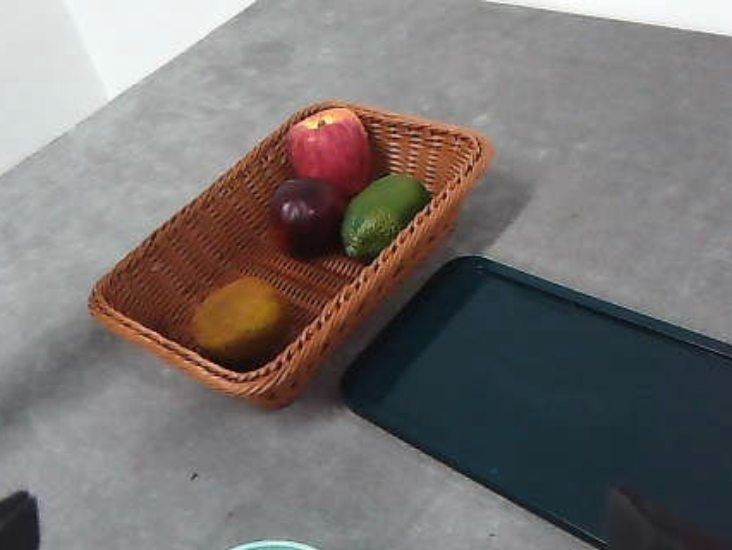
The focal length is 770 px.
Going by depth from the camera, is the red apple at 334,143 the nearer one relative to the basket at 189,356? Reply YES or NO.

NO

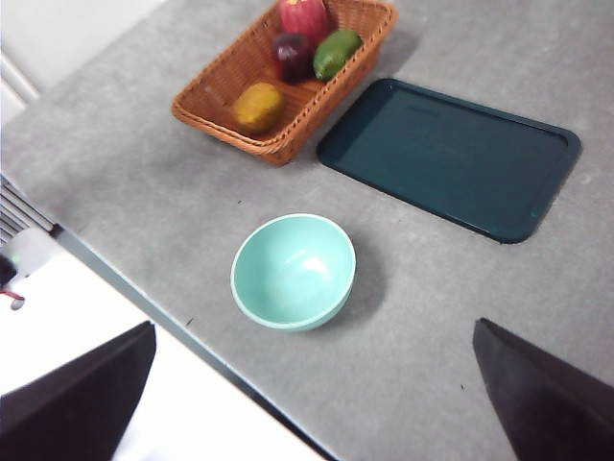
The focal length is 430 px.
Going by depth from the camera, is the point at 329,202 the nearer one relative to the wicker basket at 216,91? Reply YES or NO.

YES

